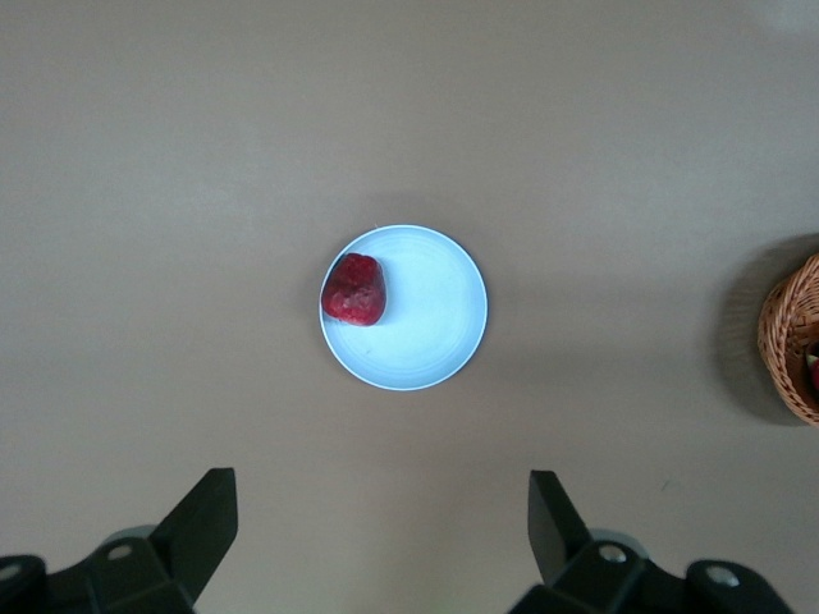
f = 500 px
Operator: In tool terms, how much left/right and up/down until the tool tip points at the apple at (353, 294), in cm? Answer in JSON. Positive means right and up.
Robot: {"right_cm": -5.3, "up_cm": 4.9}
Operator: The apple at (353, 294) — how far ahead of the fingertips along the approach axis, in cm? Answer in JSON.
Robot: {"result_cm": 36.2}
